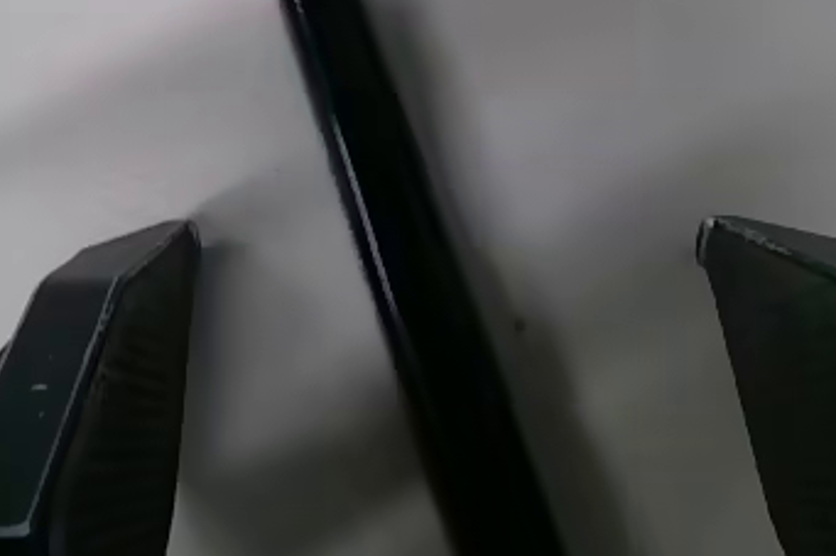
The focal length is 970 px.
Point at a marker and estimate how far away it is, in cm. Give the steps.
Location: (383, 233)
Edges: (377, 313), (467, 280)
Span in pixels = sqrt((467 - 377)**2 + (313 - 280)**2) = 96 px
Actual span ~ 1.0 cm
Distance from the camera = focal length * actual span / span in pixels = 970 * 1.0 / 96 = 10.1 cm
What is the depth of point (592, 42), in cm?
12.2
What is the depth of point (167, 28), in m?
0.122
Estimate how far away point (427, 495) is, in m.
0.105
